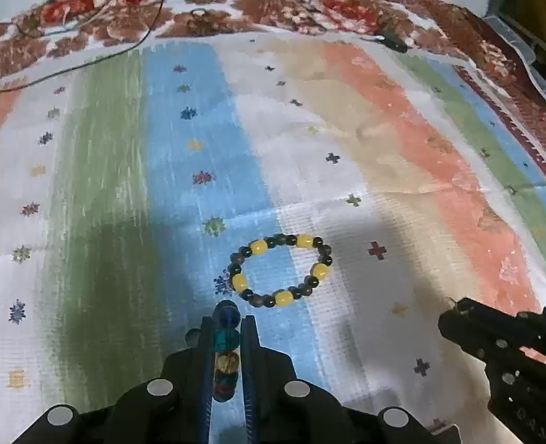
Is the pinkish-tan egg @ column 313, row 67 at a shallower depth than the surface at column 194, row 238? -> Not in this picture
What is the direct line distance between the surface at column 462, row 310 and the surface at column 380, row 71? (Unit: metres) Leave out the unit. -> 0.50
Distance from the striped bedspread @ column 403, row 155 to the surface at column 463, row 73? (Unit: metres) Leave out the unit. -> 0.53
Measure the straight-line distance from the surface at column 96, row 212 to the surface at column 160, row 160. (Unit: metres) Leave out the unit. -> 0.09
